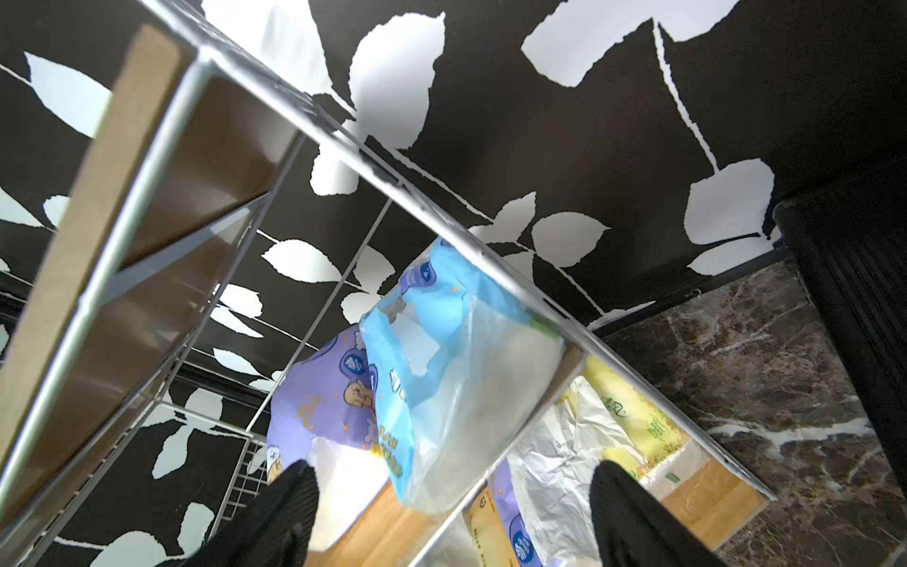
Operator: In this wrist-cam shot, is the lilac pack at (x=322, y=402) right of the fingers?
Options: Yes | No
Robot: No
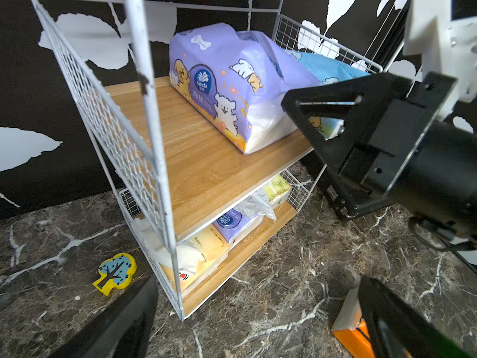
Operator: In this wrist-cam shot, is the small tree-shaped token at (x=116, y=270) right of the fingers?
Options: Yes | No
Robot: No
